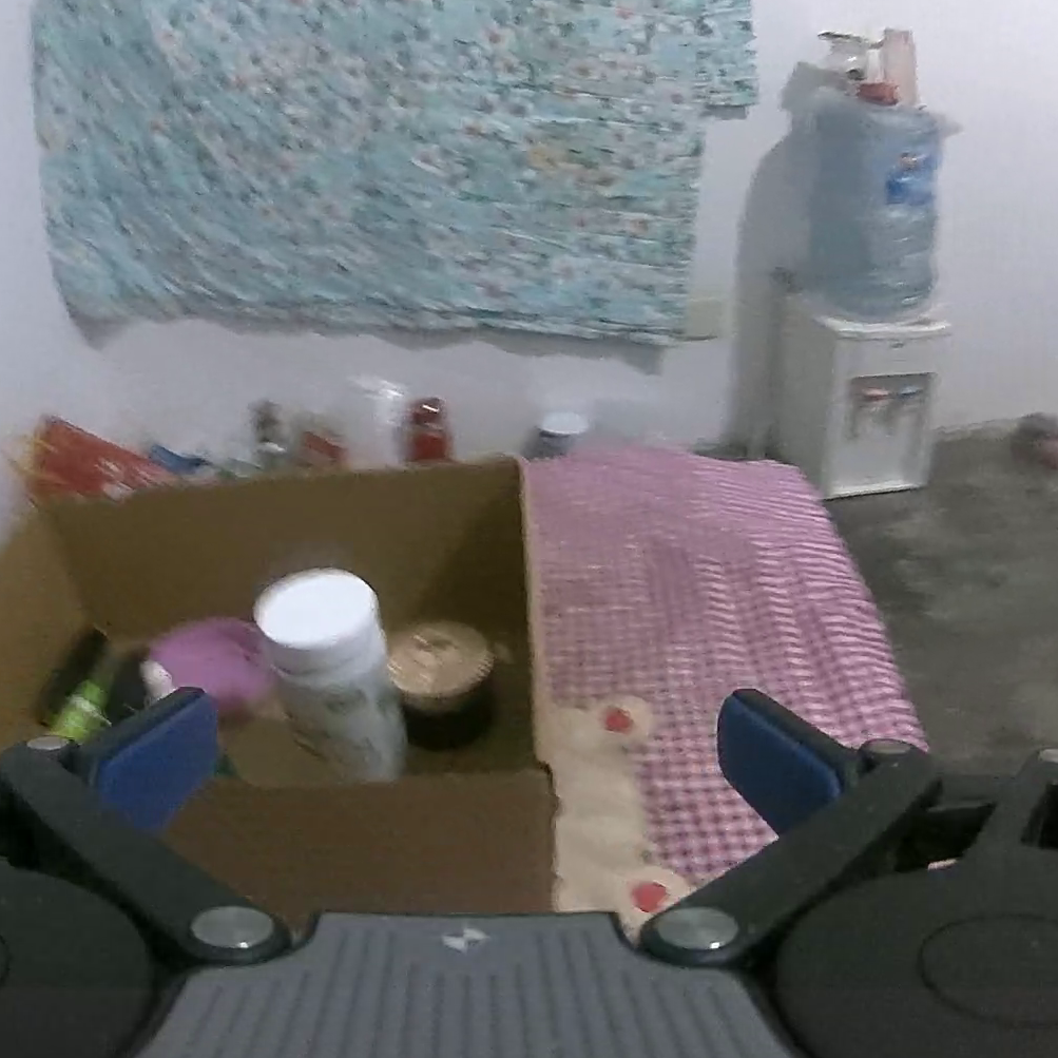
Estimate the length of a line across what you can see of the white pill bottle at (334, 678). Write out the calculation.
Actual size ≈ 5.2 cm
Edge pixels: (278, 691), (387, 667)
Size in the image = √((387 − 278)² + (691 − 667)²) = 112 px
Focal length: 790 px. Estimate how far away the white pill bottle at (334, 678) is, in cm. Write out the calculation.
Distance from the camera = focal length × actual size ÷ size in the image = 790 × 5.2 ÷ 112 = 36.7 cm
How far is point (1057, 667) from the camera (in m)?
1.04
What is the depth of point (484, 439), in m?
1.76
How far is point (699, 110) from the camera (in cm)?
130.8
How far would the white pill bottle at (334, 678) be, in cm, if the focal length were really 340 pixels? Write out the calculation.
Distance from the camera = focal length × actual size ÷ size in the image = 340 × 5.2 ÷ 112 = 15.8 cm
